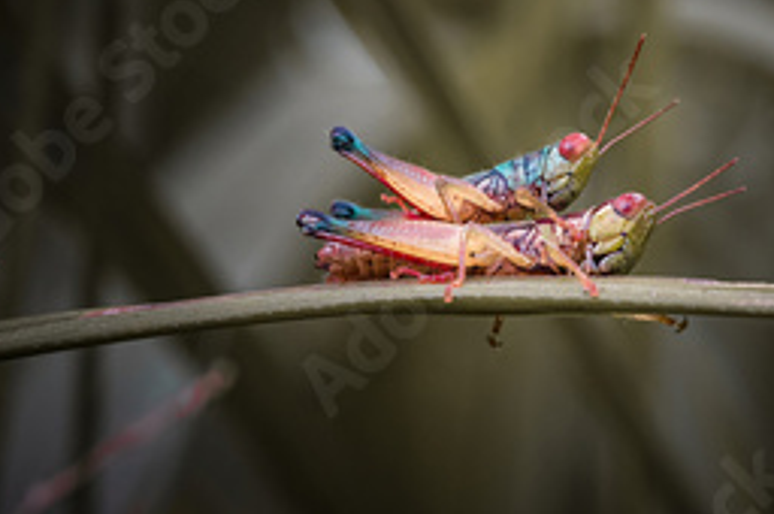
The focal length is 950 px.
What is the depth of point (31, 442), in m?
0.095
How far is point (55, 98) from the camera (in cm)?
9.9
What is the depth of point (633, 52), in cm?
10.2
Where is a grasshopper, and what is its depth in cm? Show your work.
Location: (497, 243)
Endpoints: (318, 252), (745, 188)
Apparent size = √((745 − 318)² + (252 − 188)²) = 432 px
Physical size ≈ 3.6 cm
Depth = focal length × physical size ÷ apparent size = 950 × 3.6 ÷ 432 = 7.9 cm
